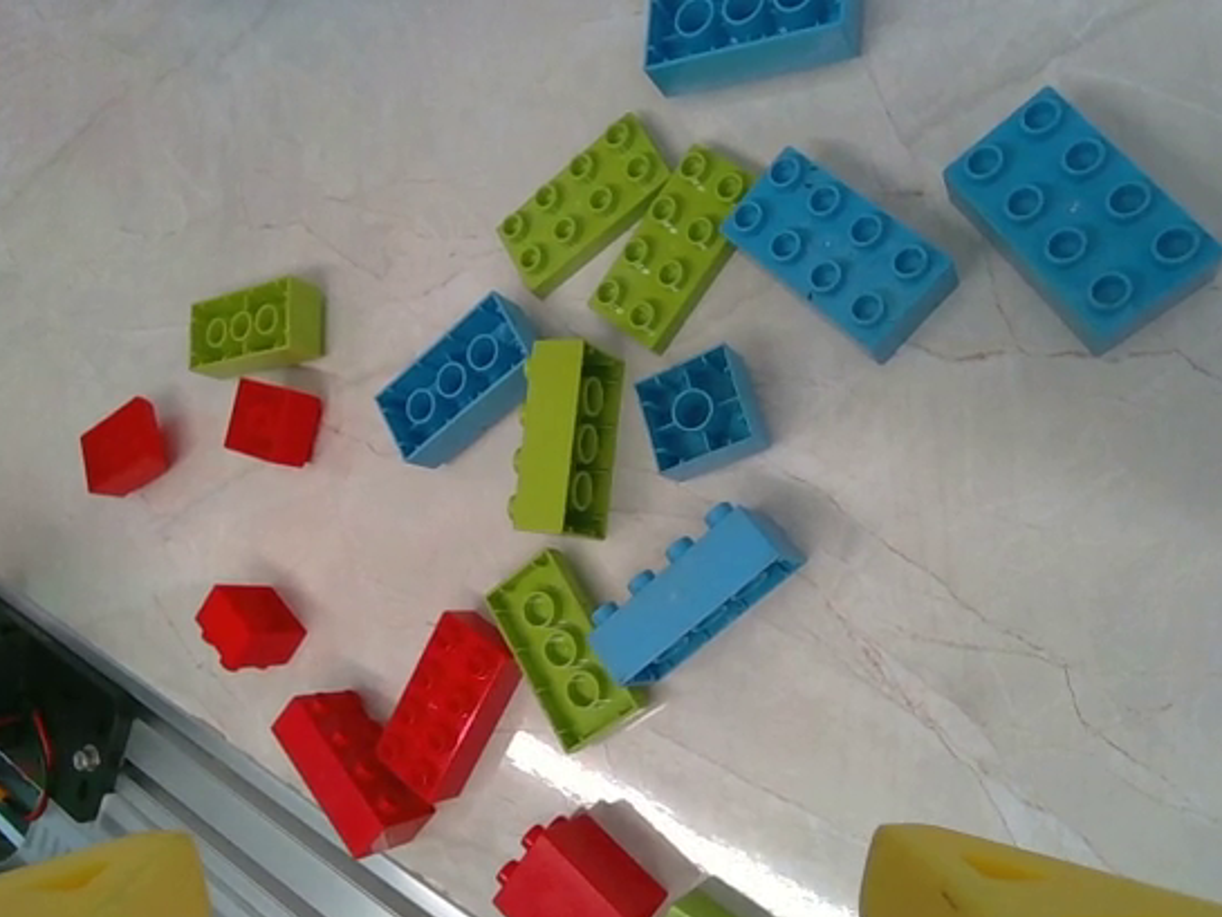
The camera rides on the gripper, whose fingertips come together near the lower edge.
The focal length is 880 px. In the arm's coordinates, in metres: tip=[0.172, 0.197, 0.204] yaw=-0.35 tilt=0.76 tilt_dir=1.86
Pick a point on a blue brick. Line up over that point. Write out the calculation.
Blue brick: pixel (752, 34)
Going straight down, the gripper lands at: (857, 729)
Offset right in the image ≈ -0.014 m
Offset up in the image ≈ 0.215 m
Image right, in the arm's axes = (cos(yaw), sin(yaw)) = (cos(-0.35), sin(-0.35)) = (0.939, -0.343)
Image up, in the arm's axes = (-sin(yaw), cos(yaw)) = (0.343, 0.939)
Move = offset right × image right + offset up × image up = -0.014 × (0.939, -0.343) + 0.215 × (0.343, 0.939) = (0.061, 0.207) m
Goal = tip + move = (0.172, 0.197) + (0.061, 0.207) = (0.233, 0.404) m
Length of the move = √(0.061² + 0.207²) = 0.216 m
Lined up to begin with (within 0.02 m)? 0.216 ≥ 0.02, so no
